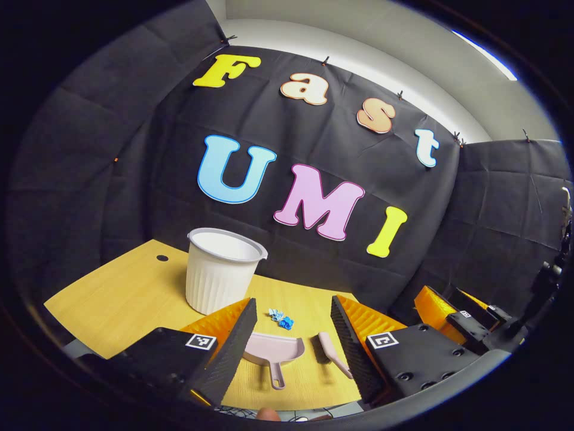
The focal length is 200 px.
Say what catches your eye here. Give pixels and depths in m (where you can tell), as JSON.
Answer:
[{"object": "small pink dustpan", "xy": [274, 352], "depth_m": 0.386}, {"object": "wooden desktop", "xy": [129, 293]}, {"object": "small pink broom", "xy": [331, 352]}, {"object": "white ribbed garbage bin", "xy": [222, 278], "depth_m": 0.445}]

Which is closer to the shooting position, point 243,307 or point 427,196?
point 243,307

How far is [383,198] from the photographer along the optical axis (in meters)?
0.88

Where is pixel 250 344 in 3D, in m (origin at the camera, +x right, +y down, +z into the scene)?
(-0.099, 0.392, 0.398)

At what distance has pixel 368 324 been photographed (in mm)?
87

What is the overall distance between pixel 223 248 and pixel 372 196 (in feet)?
2.37

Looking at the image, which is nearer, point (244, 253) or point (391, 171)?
point (244, 253)

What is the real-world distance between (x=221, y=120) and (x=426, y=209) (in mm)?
1217

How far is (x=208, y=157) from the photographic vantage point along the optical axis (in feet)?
2.58

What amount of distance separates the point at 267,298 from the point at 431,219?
1.01 meters

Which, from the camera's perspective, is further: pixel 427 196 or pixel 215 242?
pixel 427 196

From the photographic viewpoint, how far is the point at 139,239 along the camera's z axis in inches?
31.65

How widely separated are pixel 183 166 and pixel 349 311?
922 mm

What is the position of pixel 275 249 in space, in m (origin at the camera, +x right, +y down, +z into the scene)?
(-0.050, 0.174, 0.852)

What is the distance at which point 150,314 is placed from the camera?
0.36 metres

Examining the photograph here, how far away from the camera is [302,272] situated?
0.86m

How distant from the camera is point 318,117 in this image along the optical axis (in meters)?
0.82

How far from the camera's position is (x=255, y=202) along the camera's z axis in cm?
83.0
